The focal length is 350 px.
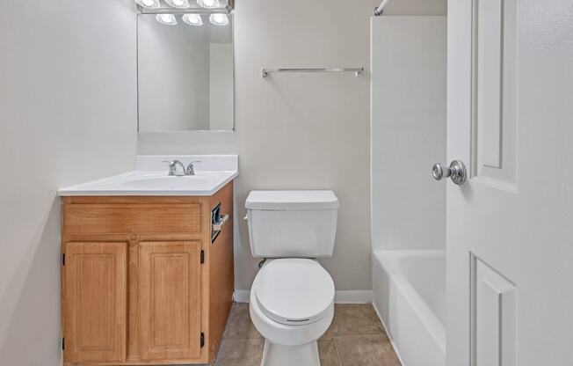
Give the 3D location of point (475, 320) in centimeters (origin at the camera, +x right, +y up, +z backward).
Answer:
(39, -28, -71)

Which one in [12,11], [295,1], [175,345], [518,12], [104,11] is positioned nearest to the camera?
[518,12]

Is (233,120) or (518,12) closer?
(518,12)

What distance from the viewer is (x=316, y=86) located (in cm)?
214

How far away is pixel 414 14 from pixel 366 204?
118 cm

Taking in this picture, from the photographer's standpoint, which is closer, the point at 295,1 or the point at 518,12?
the point at 518,12

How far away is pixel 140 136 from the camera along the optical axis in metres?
2.16

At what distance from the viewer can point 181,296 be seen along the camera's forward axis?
1423 mm

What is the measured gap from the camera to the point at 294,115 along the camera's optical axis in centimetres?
215

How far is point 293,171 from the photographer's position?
216 cm

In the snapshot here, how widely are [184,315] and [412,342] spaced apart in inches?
37.6

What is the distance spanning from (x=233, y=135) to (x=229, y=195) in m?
0.38

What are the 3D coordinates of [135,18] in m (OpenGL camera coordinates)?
(-0.92, 1.00, -2.12)

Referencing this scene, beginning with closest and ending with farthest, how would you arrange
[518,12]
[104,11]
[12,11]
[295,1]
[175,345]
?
[518,12] → [12,11] → [175,345] → [104,11] → [295,1]

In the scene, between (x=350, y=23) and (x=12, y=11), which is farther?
(x=350, y=23)

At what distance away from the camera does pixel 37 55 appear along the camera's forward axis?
51.1 inches

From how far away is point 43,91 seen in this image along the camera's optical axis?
1.33 metres

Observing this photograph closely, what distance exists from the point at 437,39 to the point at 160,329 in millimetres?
2149

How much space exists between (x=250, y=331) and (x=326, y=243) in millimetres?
629

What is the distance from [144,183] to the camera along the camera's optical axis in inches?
72.9

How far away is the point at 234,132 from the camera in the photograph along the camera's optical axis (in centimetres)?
215

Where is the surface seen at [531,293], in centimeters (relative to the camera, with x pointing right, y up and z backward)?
(38, -17, -54)

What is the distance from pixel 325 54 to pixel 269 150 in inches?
26.9
